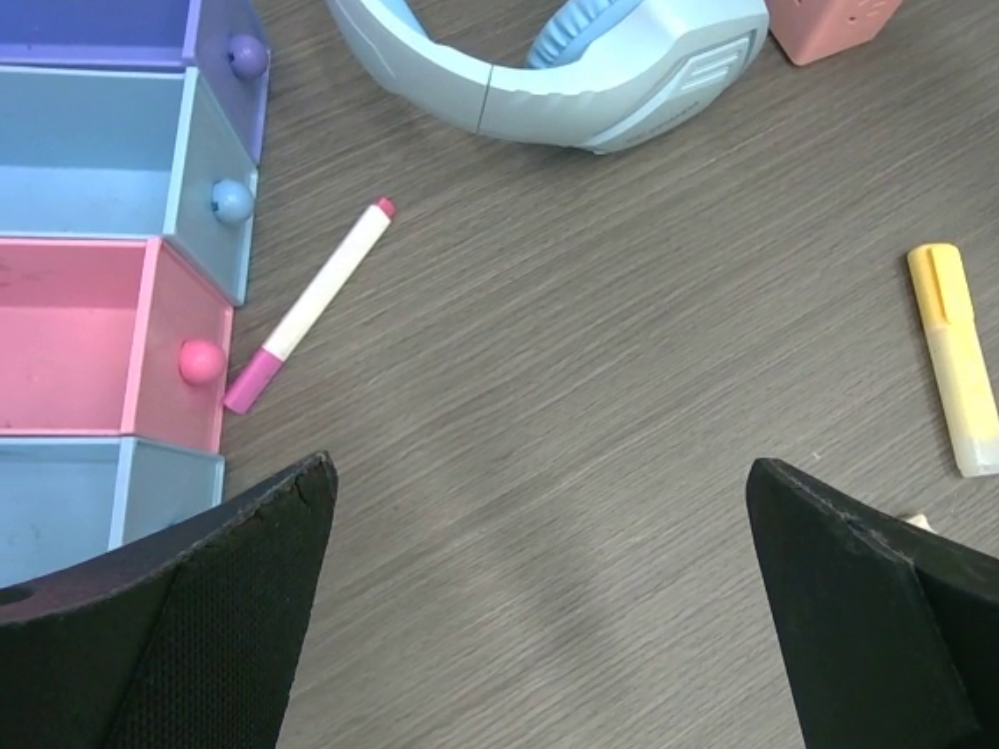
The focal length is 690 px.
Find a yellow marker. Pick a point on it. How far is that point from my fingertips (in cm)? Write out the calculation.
Where the fingertips would meet: pixel (547, 468), depth ≈ 14.9 cm
Yellow marker: pixel (934, 262), depth ≈ 33.8 cm
Forward = object depth - fingertip depth = 33.8 - 14.9 = 18.9 cm
Right of the fingertips ≈ 18.7 cm
Down from the fingertips ≈ -7.9 cm
Distance = sqrt(forward^2 + right^2 + down^2) = sqrt(18.9^2 + 18.7^2 + (-7.9)^2) = 27.7 cm
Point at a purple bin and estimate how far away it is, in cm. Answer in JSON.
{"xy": [72, 13], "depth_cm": 33.2}
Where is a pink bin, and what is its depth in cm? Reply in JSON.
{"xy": [114, 335], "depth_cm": 31.2}
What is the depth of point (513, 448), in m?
0.318
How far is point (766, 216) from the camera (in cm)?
35.7
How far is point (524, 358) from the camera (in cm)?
32.9
